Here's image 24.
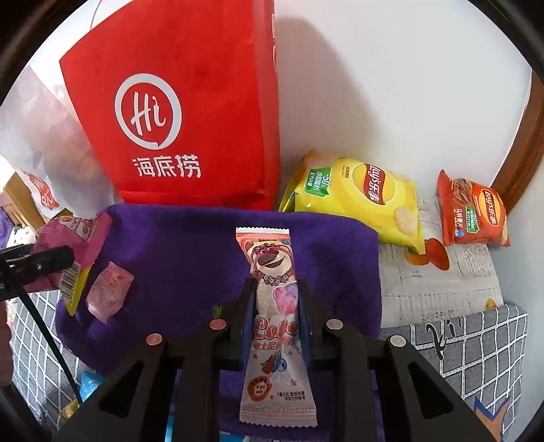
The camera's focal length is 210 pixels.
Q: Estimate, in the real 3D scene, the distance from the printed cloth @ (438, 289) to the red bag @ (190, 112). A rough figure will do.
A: 32 cm
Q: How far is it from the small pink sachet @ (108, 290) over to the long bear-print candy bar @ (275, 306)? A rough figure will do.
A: 21 cm
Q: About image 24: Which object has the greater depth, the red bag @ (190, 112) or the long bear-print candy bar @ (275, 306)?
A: The red bag
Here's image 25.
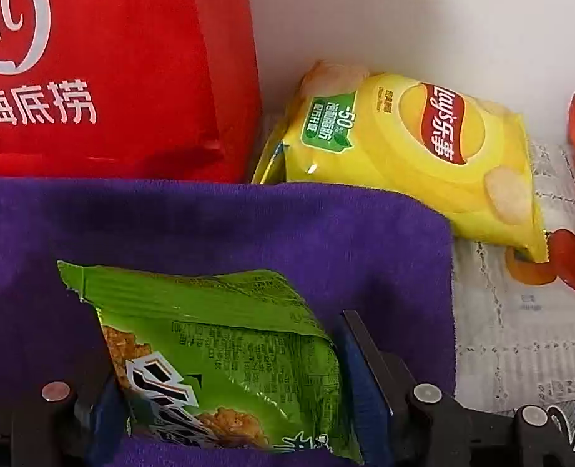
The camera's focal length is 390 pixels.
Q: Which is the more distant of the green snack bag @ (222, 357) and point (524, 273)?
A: Point (524, 273)
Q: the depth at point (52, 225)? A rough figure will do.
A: 21 cm
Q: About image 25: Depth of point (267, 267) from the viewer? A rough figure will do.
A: 20 cm
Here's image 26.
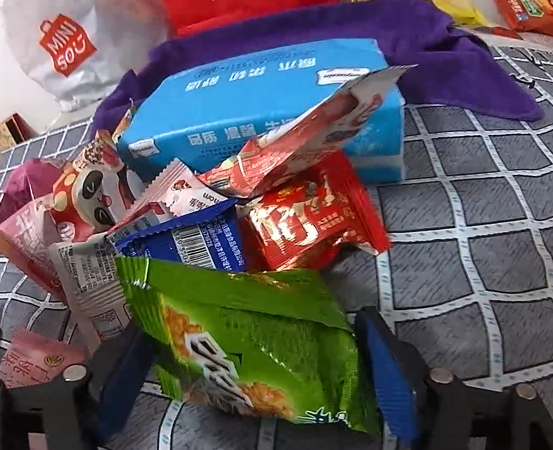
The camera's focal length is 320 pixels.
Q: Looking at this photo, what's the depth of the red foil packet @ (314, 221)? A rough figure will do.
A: 13 cm
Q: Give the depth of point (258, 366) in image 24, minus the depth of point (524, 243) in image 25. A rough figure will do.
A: -12 cm
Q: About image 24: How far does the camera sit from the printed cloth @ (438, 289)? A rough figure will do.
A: 19 cm
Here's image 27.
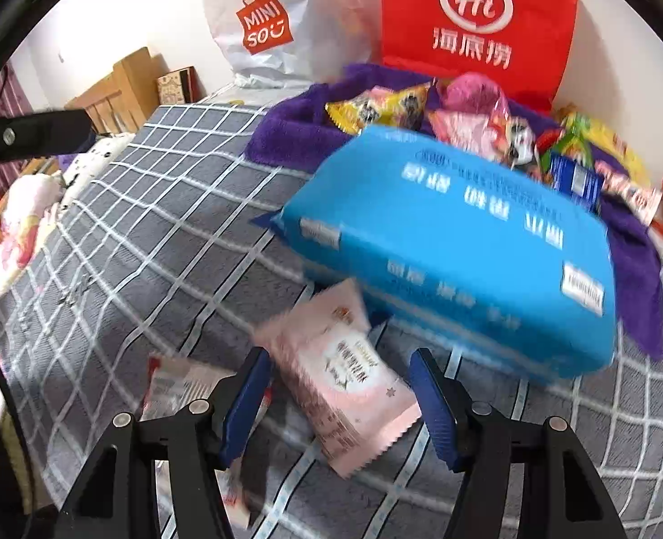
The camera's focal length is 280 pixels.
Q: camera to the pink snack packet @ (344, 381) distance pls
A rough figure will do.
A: 11 cm
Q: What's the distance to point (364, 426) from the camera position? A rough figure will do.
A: 10 cm
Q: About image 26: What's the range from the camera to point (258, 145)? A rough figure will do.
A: 13 cm
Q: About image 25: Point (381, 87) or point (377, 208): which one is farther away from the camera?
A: Point (381, 87)
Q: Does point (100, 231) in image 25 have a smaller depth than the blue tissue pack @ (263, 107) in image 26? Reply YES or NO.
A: NO
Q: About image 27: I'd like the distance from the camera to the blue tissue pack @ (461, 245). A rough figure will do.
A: 9 cm
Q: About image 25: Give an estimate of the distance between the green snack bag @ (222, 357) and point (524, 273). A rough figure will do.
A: 21 cm
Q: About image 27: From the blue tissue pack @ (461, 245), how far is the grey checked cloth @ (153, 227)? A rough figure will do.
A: 22 cm
